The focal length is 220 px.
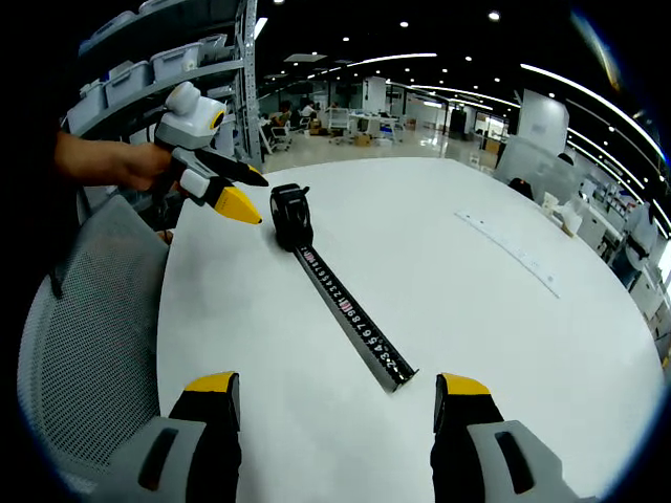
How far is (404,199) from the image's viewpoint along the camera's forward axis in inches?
18.50

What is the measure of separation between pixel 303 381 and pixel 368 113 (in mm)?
5668

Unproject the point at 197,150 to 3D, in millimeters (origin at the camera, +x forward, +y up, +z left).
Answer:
(201, 143, 172)

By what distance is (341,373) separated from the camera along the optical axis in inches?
7.44

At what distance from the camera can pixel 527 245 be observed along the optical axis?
0.37 m

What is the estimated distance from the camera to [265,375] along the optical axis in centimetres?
18.3

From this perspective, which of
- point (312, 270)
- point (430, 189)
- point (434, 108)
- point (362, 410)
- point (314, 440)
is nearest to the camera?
point (314, 440)

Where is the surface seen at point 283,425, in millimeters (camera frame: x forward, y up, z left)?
(148, -133, 47)

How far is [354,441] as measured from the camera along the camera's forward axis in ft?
0.46

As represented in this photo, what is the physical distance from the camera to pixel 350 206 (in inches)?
17.04

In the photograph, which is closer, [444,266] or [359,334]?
[359,334]

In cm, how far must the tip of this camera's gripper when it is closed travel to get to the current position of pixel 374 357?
7.5

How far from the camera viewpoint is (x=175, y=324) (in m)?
0.21

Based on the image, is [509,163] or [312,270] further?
[509,163]

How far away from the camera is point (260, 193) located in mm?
497

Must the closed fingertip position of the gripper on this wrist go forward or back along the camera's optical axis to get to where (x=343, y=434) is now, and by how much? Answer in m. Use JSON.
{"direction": "forward", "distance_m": 0.020}

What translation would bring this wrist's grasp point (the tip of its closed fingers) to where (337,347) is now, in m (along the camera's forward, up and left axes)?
(0.084, -0.017, 0.006)

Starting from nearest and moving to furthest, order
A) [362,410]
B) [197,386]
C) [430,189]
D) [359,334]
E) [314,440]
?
1. [197,386]
2. [314,440]
3. [362,410]
4. [359,334]
5. [430,189]

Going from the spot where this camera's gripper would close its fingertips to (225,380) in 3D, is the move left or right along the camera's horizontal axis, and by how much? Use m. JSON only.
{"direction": "left", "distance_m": 0.052}

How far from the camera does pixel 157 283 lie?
0.923 feet

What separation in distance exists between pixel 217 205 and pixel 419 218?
35.6 centimetres

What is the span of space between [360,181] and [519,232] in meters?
0.43

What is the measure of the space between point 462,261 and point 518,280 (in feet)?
0.37

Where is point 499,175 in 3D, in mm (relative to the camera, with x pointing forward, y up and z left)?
(850, 476, -826)

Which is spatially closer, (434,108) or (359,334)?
(359,334)

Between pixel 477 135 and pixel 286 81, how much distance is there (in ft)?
16.86

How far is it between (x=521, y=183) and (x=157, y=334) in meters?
1.29
